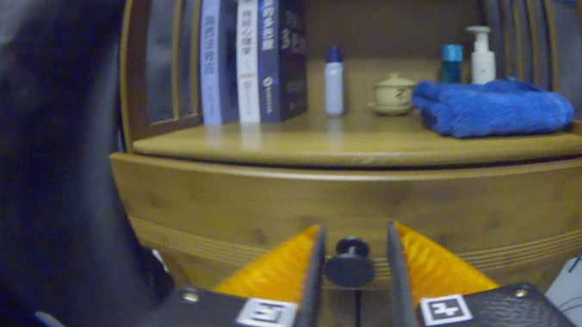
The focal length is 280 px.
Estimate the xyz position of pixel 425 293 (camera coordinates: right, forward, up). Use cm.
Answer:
(4.7, 8.9, -6.0)

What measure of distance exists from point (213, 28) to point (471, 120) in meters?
0.398

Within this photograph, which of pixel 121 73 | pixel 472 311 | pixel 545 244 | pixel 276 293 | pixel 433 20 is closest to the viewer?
pixel 472 311

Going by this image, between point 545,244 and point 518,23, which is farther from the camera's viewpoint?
point 518,23

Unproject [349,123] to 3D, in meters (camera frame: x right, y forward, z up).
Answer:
(0.083, 0.392, 0.065)

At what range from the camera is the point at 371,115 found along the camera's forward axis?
456 millimetres

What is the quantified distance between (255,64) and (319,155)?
0.259 m

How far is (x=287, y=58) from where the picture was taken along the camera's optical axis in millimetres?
442

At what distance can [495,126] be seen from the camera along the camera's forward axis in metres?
0.230

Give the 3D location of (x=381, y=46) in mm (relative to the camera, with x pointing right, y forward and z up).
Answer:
(178, 504, 273)

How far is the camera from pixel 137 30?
27.4 centimetres

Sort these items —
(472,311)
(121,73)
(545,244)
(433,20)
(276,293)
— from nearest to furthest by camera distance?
1. (472,311)
2. (276,293)
3. (545,244)
4. (121,73)
5. (433,20)

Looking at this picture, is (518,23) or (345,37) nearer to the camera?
(518,23)

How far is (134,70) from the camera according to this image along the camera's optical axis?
0.289 meters

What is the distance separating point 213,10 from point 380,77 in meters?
0.359

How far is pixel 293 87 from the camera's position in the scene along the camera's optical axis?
1.579 ft

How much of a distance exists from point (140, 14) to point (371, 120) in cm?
37.4

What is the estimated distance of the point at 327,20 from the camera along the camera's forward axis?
512mm

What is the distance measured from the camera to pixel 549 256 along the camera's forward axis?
7.39 inches

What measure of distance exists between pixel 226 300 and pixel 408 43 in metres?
0.583

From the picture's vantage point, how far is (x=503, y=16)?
337 millimetres

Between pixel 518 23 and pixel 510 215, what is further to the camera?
pixel 518 23

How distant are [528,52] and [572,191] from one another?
294mm
